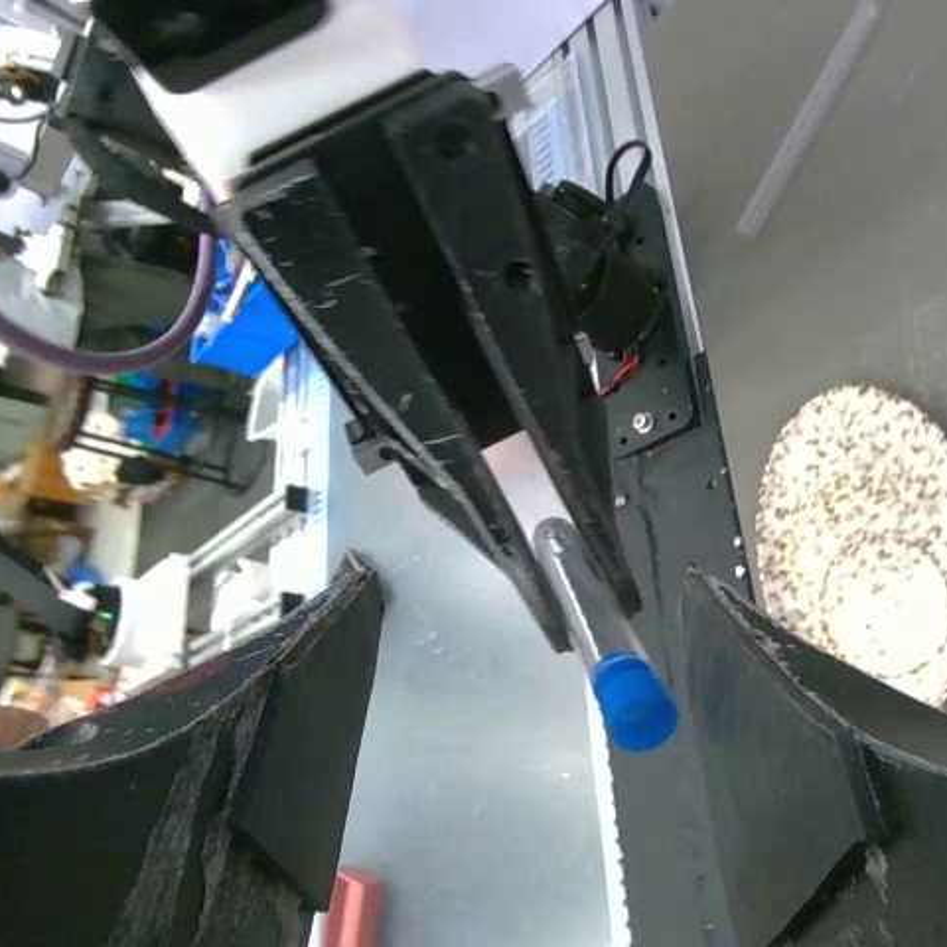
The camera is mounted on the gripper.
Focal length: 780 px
Operator: If the cap at (640, 711) is tapped gently on its left side as the camera sees it, so it shifts a bit, are the speckled disc at (873, 547) and the cap at (640, 711) further apart or closer together afterwards?
Robot: closer together
Operator: A puck slides from the speckled disc at (873, 547) horizontally toward the left border of the image. Will it go over the image's central vertical line?
Robot: yes
Operator: In a depth map from this camera where larger values mean farther, would the cap at (640, 711) have a smaller value than the speckled disc at (873, 547)?
Robot: yes
